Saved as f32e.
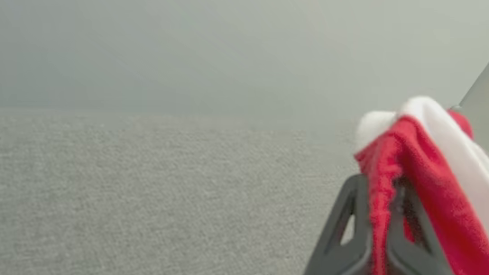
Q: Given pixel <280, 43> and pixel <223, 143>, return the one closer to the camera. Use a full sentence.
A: Comparing pixel <280, 43> and pixel <223, 143>, the smaller distance from the camera belongs to pixel <223, 143>.
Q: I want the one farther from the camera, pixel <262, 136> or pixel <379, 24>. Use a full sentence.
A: Of pixel <262, 136> and pixel <379, 24>, the one sitting further away is pixel <379, 24>.
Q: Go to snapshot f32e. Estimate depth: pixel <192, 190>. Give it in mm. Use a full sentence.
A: The distance from the camera to pixel <192, 190> is 297 mm.
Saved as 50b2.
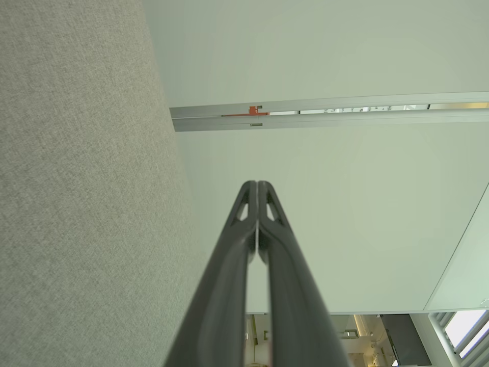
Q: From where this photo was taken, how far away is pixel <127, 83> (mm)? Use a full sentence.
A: The distance between the lens and pixel <127, 83> is 255 mm.
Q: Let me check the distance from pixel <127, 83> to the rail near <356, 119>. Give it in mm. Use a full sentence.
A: Pixel <127, 83> and the rail near <356, 119> sit about 610 mm from each other.
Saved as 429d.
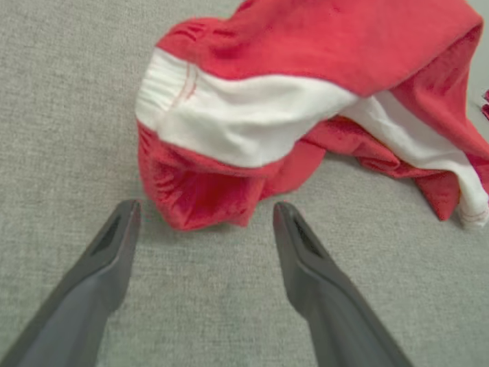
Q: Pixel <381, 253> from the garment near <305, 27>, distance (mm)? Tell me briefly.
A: Straight-line distance, pixel <381, 253> to the garment near <305, 27>: 129 mm.
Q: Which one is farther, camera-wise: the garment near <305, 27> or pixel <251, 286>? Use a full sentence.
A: Between the garment near <305, 27> and pixel <251, 286>, the one lying at greater depth is pixel <251, 286>.
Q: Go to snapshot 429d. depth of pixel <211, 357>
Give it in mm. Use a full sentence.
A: Judging by eye, pixel <211, 357> is 116 mm from the camera.
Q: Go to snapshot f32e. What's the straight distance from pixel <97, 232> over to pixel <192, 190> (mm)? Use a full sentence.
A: Between pixel <97, 232> and pixel <192, 190>, the distance is 66 mm.
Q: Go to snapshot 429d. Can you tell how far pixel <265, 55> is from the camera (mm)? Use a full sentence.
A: The z-distance from the camera to pixel <265, 55> is 102 mm.
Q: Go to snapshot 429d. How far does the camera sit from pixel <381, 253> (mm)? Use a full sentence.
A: Looking through the camera, pixel <381, 253> is about 189 mm away.
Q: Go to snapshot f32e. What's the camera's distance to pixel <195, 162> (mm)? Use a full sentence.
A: The distance between the lens and pixel <195, 162> is 326 mm.
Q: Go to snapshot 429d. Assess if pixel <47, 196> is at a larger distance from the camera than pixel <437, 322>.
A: no
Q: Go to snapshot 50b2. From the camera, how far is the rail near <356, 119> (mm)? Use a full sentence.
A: The rail near <356, 119> sits 674 mm from the camera.
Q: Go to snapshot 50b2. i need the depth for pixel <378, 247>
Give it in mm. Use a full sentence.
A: Judging by eye, pixel <378, 247> is 932 mm from the camera.
